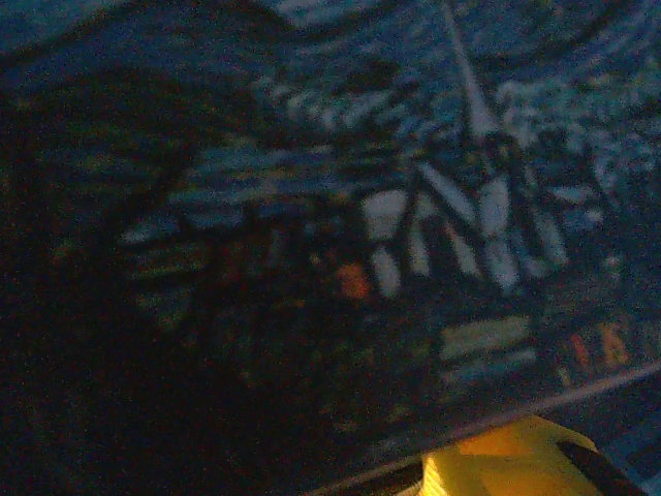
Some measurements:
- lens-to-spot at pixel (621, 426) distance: 611 mm
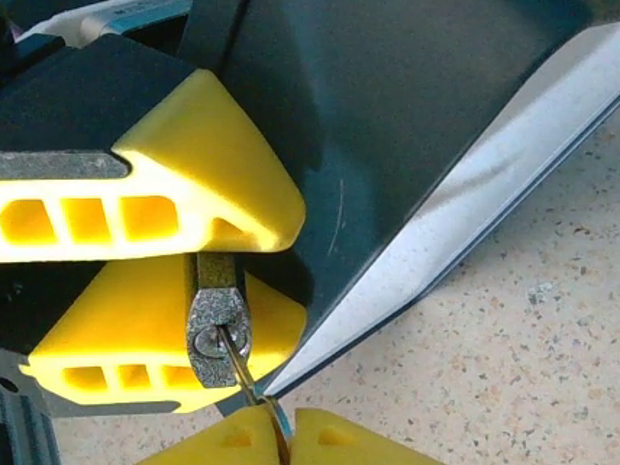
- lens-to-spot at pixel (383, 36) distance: 95 mm
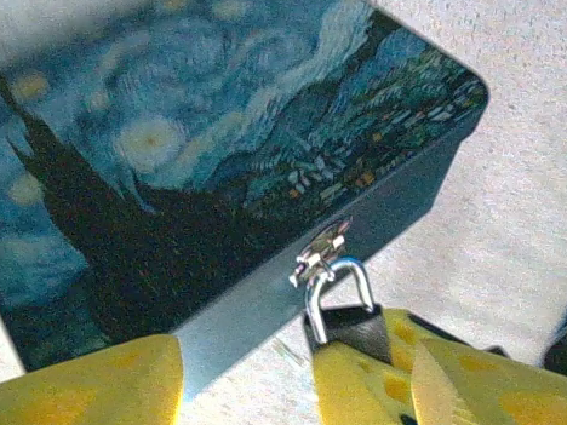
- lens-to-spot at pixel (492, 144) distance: 433 mm
